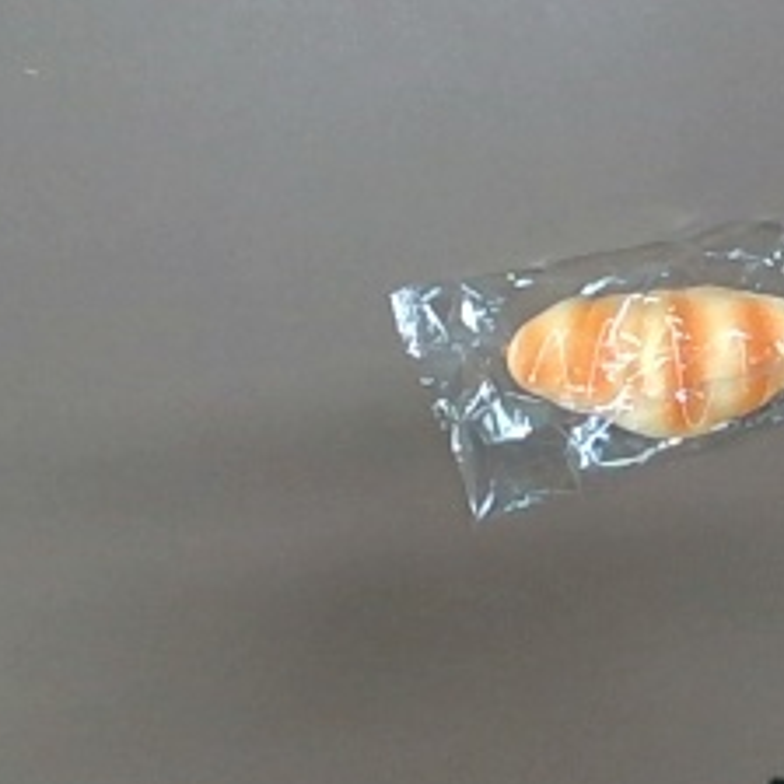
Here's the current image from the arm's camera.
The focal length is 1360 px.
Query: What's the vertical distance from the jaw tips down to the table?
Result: 41.4 cm
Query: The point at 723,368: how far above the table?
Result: 1.8 cm
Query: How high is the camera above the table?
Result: 57.1 cm
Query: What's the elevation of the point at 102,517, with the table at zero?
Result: 0.0 cm
